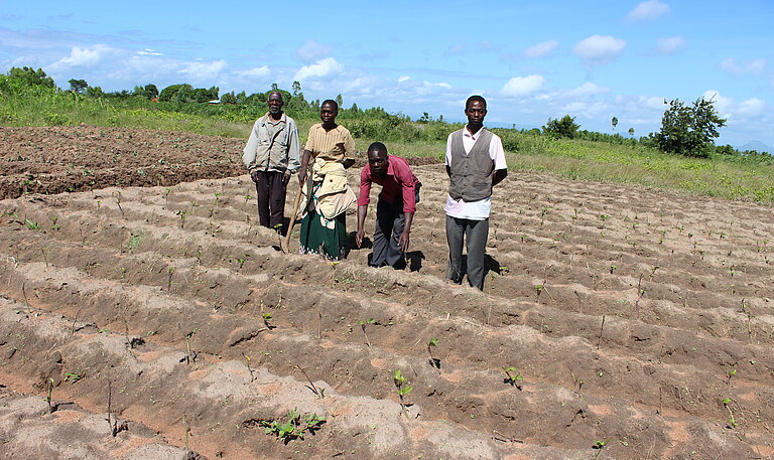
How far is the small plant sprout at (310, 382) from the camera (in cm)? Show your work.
Edge pixels: (294, 366), (324, 397)
Actual span ≈ 22.6 cm
Apparent span = √((324 − 294)² + (397 − 366)²) = 43 px
Focal length ≈ 550 px
Distance from the camera = focal length × actual span ÷ apparent span = 550 × 22.6 ÷ 43 = 289.1 cm
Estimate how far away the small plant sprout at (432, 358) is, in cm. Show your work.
Edge pixels: (433, 338), (436, 369)
Actual span ≈ 19.6 cm
Apparent span = √((436 − 433)² + (369 − 338)²) = 31 px
Distance from the camera = focal length × actual span ÷ apparent span = 550 × 19.6 ÷ 31 = 347.7 cm
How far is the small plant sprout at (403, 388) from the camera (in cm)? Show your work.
Edge pixels: (394, 371), (406, 410)
Actual span ≈ 23.8 cm
Apparent span = √((406 − 394)² + (410 − 371)²) = 41 px
Distance from the camera = focal length × actual span ÷ apparent span = 550 × 23.8 ÷ 41 = 319.3 cm
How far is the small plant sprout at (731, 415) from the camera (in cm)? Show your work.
Edge pixels: (726, 397), (733, 428)
Actual span ≈ 18.1 cm
Apparent span = √((733 − 726)² + (428 − 397)²) = 32 px
Distance from the camera = focal length × actual span ÷ apparent span = 550 × 18.1 ÷ 32 = 311.1 cm
